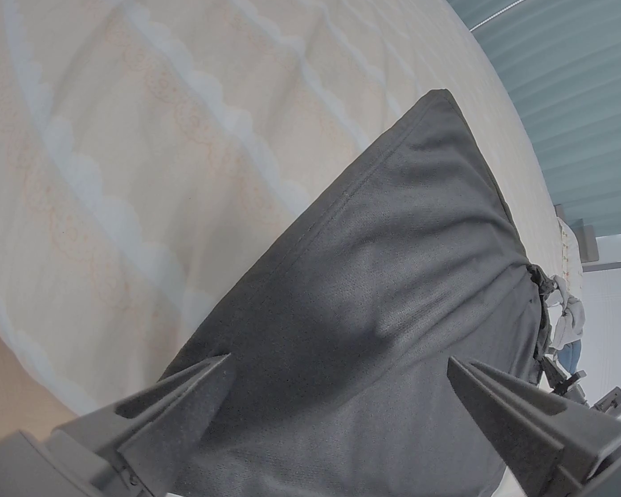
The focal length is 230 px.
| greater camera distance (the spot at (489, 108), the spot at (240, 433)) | spot at (489, 108) |
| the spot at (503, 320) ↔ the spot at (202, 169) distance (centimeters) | 37 |
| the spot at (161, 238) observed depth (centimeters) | 9 |
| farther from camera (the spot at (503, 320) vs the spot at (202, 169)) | spot at (503, 320) |
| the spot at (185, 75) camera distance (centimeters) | 10 |
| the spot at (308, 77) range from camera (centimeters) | 14 |
